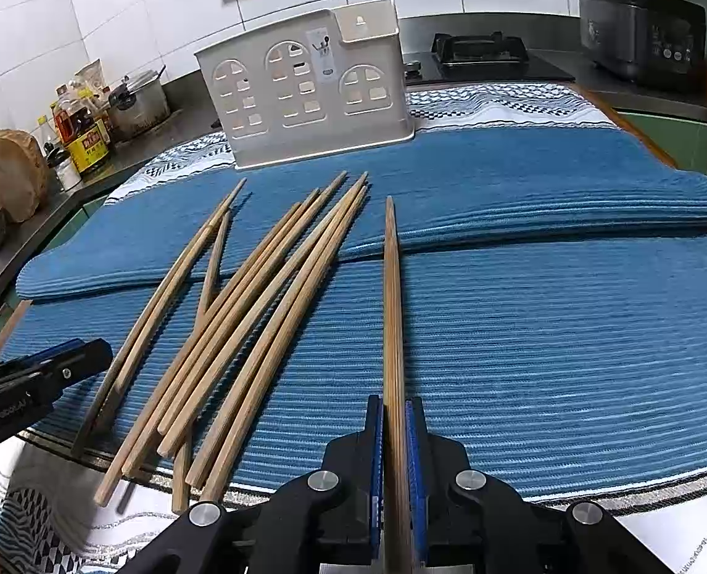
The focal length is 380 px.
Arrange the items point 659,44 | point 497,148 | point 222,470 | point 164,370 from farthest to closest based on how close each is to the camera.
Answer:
point 659,44 → point 497,148 → point 164,370 → point 222,470

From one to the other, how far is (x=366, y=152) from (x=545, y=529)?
1.094 feet

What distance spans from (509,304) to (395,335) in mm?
66

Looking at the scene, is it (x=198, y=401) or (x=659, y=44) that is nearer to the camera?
(x=198, y=401)

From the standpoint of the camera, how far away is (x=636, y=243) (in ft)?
0.62

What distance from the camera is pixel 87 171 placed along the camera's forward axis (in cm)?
87.6

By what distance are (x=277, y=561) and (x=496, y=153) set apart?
316mm

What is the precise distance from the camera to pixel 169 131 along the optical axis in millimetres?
887

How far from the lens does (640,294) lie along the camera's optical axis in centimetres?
16.0

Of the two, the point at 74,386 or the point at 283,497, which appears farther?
the point at 74,386

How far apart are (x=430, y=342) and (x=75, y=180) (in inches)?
44.54

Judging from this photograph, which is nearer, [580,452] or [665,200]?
[580,452]

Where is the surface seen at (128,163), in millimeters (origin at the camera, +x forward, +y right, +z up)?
(777, -555, 308)

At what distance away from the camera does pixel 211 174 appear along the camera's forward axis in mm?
409

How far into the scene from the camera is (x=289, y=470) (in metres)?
0.14

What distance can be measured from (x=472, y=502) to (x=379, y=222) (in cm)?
19.3

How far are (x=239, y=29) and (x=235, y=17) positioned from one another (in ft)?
0.15

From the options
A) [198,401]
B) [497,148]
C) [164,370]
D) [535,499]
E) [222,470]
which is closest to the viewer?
[535,499]

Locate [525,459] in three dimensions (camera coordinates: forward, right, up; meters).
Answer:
(0.121, 0.063, -0.064)

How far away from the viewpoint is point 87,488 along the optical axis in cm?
14.9

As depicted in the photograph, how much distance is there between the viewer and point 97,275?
0.29 metres

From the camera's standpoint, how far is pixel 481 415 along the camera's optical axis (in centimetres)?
14.0

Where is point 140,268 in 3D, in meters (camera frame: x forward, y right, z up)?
(0.275, -0.174, 0.017)
